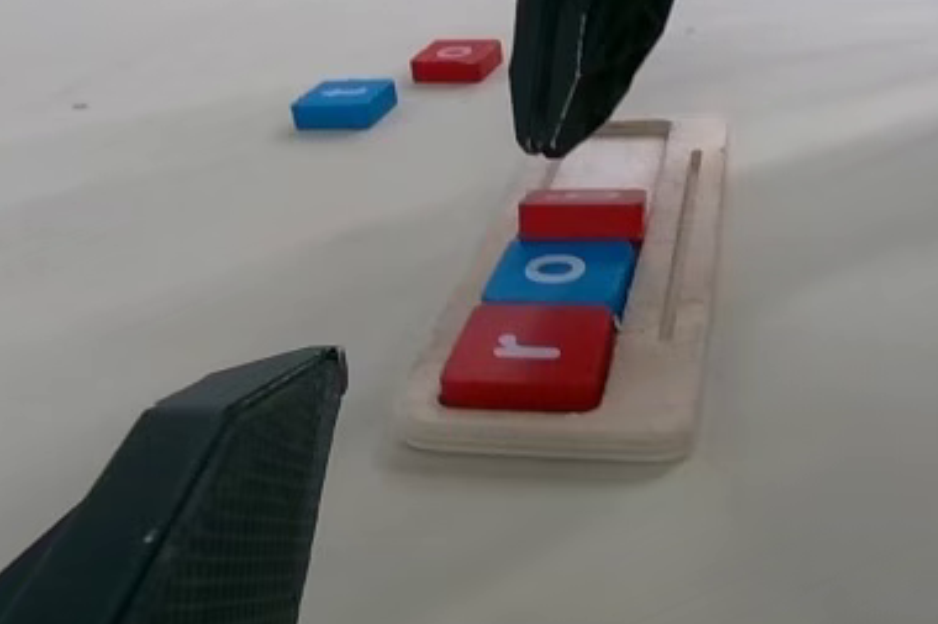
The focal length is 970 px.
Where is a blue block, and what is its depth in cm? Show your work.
Pixel: (354, 104)
Opposite edges: (292, 104), (396, 104)
Size in the image = 396 - 292 = 104 px
True size: about 3.8 cm
Distance from the camera = focal length * true size / size in the image = 970 * 3.8 / 104 = 35.4 cm
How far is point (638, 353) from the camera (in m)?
0.207
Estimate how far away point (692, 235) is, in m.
0.240
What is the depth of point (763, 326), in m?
0.227
